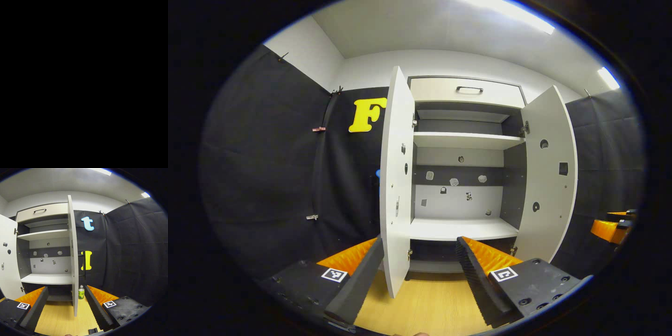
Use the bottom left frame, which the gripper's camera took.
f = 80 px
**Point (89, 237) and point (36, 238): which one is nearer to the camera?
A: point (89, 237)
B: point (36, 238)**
B

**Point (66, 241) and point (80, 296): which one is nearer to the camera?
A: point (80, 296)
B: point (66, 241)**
A

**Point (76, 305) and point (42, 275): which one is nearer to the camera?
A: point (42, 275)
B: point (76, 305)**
B

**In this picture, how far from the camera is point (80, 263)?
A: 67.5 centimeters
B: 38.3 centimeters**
A

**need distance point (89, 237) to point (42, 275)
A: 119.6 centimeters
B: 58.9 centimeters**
B

